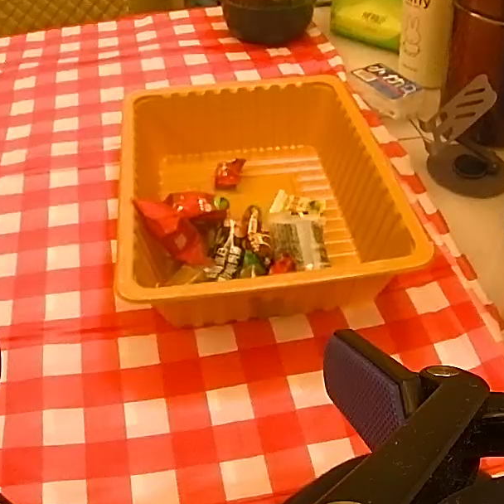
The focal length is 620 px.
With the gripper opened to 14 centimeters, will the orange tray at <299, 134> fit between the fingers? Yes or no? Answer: No.
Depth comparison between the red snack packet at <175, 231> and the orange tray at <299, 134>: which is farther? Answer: My answer is the orange tray.
